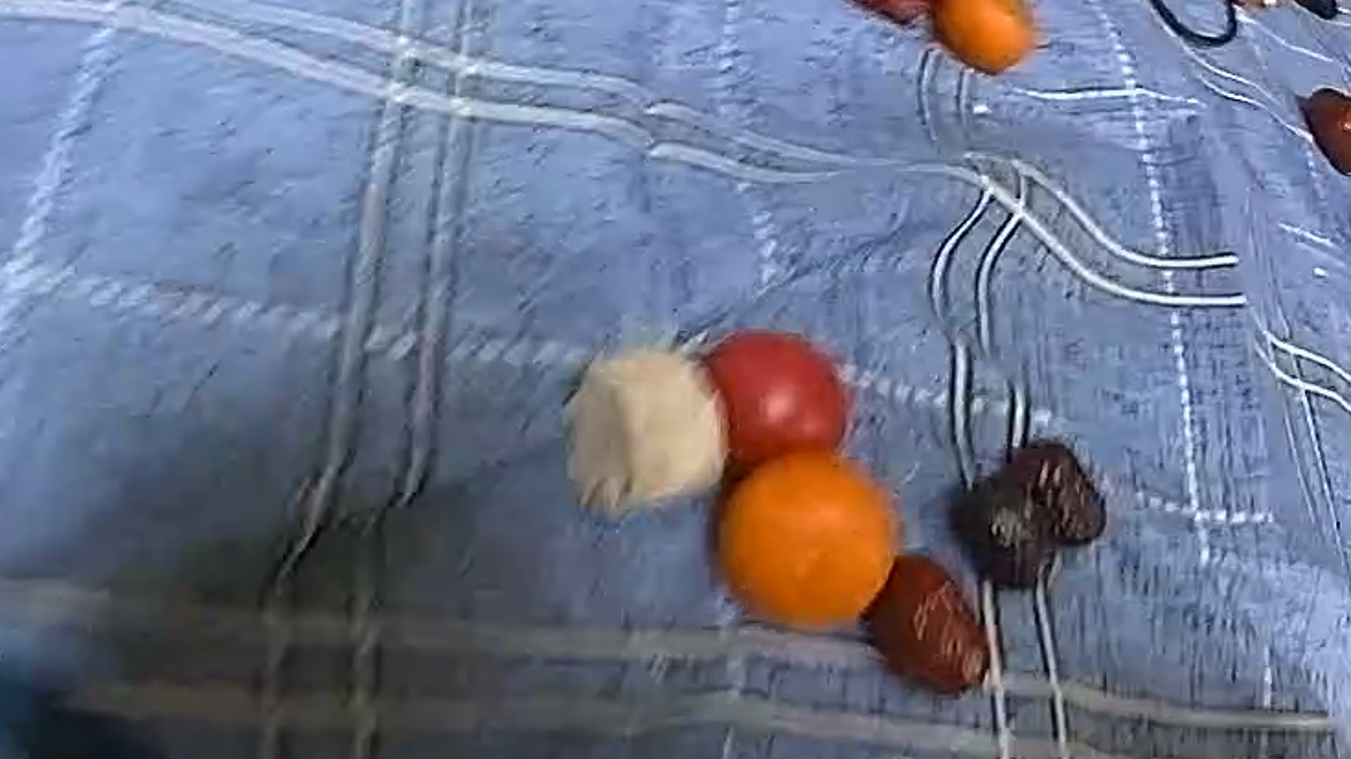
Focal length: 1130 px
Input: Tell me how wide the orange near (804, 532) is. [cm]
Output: 3 centimeters or so.
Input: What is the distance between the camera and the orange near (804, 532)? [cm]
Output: Looks like 20 centimeters.
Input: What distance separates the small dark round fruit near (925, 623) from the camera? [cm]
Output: Looks like 21 centimeters.
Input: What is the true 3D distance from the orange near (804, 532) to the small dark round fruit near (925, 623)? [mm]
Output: I get 34 millimeters.
